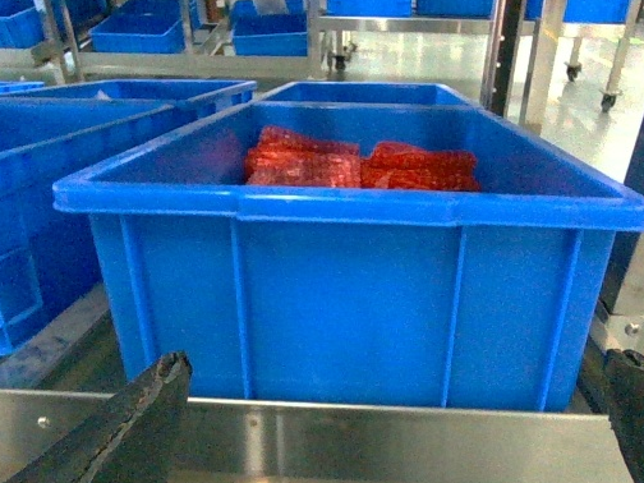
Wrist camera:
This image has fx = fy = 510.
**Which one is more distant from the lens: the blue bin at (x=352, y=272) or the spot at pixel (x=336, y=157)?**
spot at pixel (x=336, y=157)

